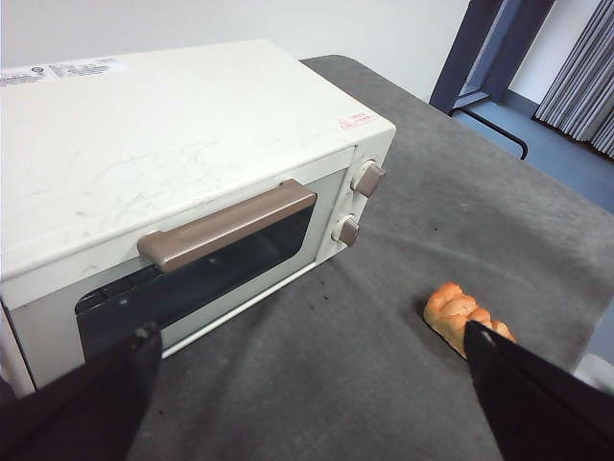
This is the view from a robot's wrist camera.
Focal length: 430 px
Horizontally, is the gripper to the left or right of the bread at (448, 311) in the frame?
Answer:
left
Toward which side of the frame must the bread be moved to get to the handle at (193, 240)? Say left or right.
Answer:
left
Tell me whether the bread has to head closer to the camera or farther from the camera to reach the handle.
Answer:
closer
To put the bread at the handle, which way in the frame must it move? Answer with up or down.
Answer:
up
